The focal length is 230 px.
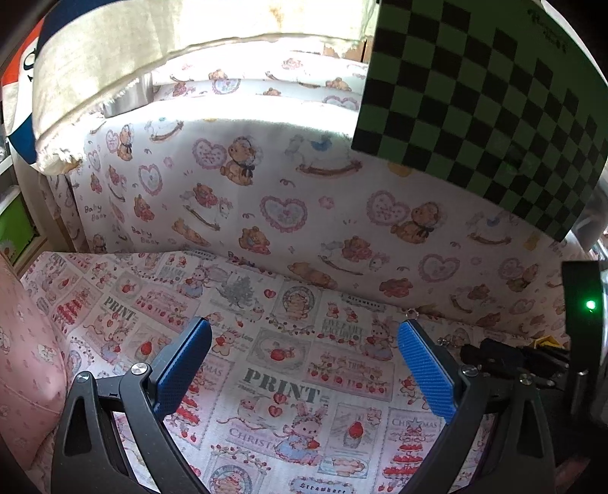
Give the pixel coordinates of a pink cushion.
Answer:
[27, 361]

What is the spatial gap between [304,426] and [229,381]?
2.42 inches

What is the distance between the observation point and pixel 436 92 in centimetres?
7.2

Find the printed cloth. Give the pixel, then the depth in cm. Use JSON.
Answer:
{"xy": [281, 384], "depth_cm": 14.7}

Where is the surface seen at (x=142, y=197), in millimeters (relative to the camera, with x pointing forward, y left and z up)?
(192, 162, 58)

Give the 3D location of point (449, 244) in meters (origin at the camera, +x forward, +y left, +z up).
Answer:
(0.151, -0.111, 0.007)

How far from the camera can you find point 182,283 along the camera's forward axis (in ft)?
0.67

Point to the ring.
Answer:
(412, 314)

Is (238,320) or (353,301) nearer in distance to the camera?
(238,320)

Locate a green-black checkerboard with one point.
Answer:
[486, 95]

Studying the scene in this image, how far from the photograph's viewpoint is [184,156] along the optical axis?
0.16m

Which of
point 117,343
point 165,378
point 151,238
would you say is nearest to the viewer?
point 165,378

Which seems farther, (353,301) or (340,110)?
(353,301)

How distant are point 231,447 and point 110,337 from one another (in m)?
0.15

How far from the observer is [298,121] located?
130 mm

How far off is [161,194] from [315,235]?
149 mm

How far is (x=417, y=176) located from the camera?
12.5 centimetres

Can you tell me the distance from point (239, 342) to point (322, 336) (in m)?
0.07

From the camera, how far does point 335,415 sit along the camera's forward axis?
13.5 cm

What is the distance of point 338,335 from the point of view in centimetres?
18.3

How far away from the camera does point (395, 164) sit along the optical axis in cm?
12.5
